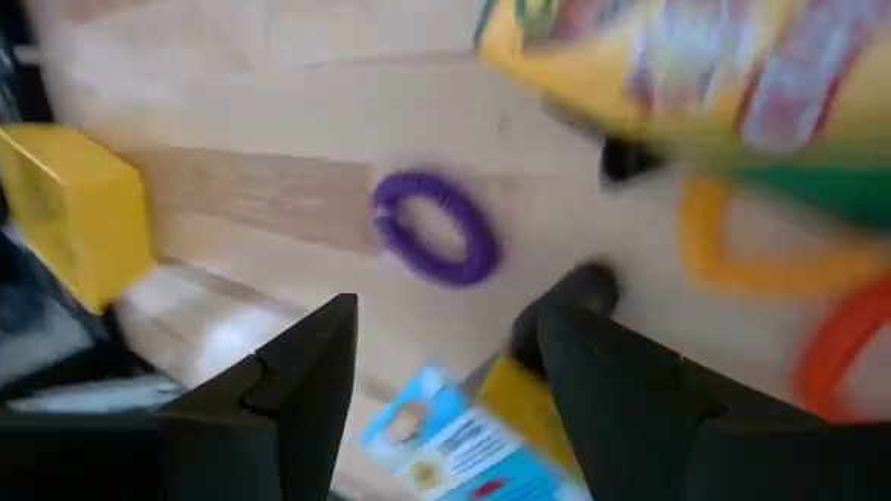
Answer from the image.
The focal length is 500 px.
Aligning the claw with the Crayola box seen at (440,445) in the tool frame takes 3 mm to the right and 81 mm down.
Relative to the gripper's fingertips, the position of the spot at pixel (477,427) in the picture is lower.
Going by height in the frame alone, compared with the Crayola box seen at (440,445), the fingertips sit higher.
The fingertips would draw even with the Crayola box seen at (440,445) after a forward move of 45 mm.
